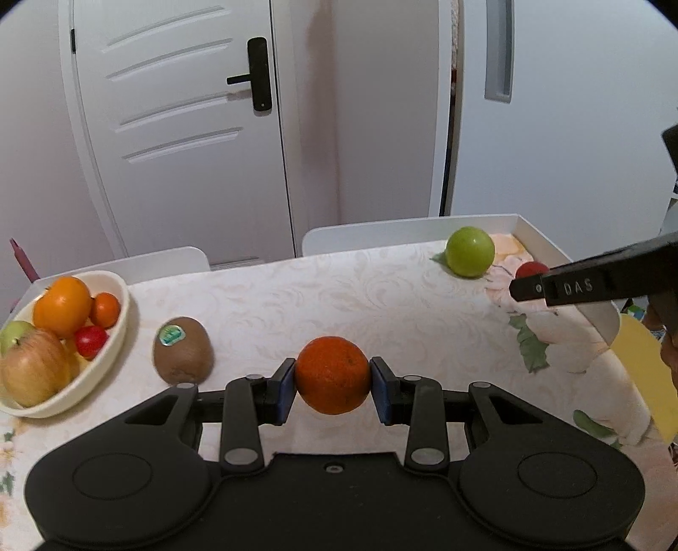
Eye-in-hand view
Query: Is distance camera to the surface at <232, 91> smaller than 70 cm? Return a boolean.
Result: false
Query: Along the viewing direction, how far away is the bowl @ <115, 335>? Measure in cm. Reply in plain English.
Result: Measured from the camera, the bowl @ <115, 335> is 21.8 cm away.
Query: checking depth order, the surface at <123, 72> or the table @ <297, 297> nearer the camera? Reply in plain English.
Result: Comparing the surface at <123, 72> and the table @ <297, 297>, the smaller distance from the camera belongs to the table @ <297, 297>.
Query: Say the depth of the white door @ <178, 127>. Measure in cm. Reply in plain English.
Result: Looking through the camera, the white door @ <178, 127> is about 93.1 cm away.
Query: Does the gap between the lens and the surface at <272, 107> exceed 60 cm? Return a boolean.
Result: true
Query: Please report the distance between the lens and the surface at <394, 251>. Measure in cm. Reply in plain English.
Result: From the lens, the surface at <394, 251> is about 34.8 cm away.
